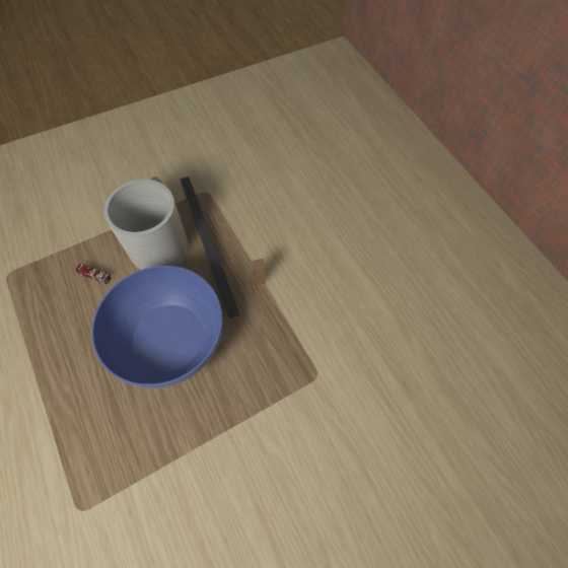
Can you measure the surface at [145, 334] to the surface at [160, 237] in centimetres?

14.0 centimetres.

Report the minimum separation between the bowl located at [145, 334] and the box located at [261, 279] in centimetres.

6.7 centimetres.

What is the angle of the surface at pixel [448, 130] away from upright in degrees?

0 deg.

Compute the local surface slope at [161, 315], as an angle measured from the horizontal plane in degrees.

0 deg.

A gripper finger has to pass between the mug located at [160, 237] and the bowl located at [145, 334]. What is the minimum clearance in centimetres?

2.6 centimetres.

